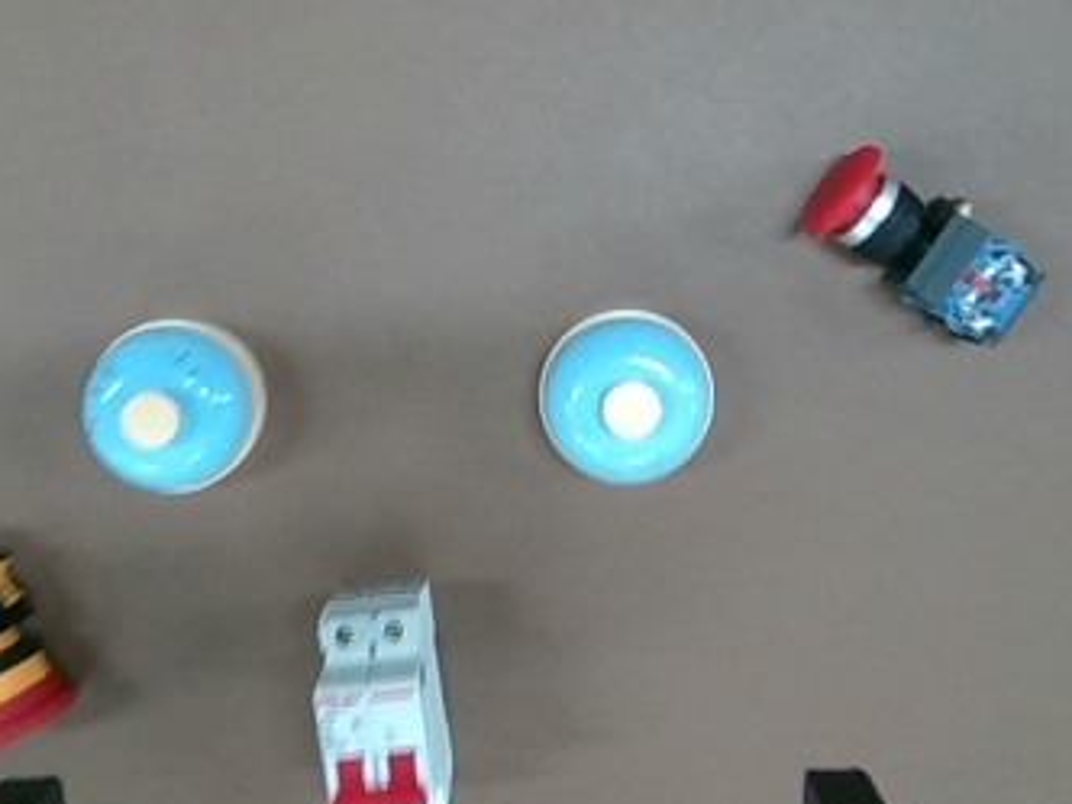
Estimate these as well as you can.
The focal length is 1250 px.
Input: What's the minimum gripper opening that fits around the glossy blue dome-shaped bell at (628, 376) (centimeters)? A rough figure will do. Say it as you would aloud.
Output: Six centimetres
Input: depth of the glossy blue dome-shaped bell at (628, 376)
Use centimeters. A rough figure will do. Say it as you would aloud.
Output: Forty-three centimetres
